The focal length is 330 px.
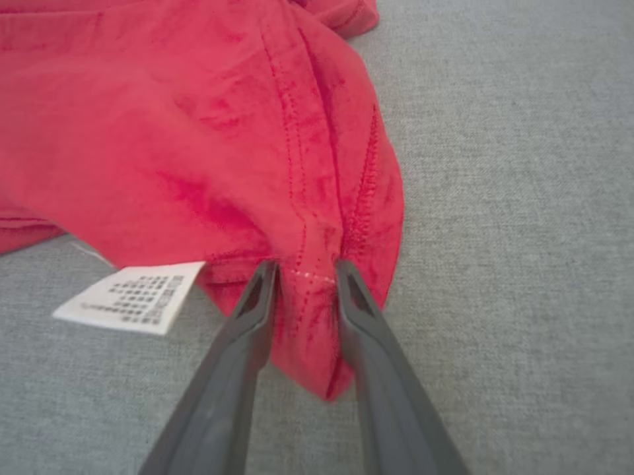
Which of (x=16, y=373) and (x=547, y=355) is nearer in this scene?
(x=547, y=355)

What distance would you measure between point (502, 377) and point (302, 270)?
67 millimetres

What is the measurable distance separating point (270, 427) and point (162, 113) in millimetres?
136

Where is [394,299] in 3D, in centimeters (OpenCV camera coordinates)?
(2.5, 2.0, 10.3)

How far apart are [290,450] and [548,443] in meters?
0.069

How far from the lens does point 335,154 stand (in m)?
0.137

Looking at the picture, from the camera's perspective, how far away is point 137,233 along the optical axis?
5.13 inches

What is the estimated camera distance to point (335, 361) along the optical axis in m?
0.098

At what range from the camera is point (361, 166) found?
13.1 cm

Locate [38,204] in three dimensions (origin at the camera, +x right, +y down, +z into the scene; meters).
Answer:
(-0.120, -0.014, 0.139)

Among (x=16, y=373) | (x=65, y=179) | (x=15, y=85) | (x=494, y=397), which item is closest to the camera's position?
(x=494, y=397)

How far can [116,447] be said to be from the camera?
0.094 meters

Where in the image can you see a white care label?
(125,297)

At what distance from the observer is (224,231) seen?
127 millimetres

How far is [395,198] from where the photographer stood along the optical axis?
0.126 m

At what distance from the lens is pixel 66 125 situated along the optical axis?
16.0 cm

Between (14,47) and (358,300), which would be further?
(14,47)

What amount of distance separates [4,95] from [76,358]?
163 millimetres
